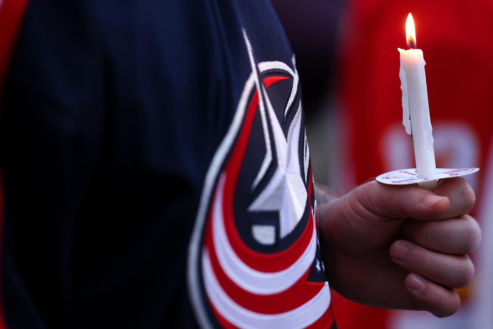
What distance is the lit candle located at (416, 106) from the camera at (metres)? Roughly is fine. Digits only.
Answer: 0.30
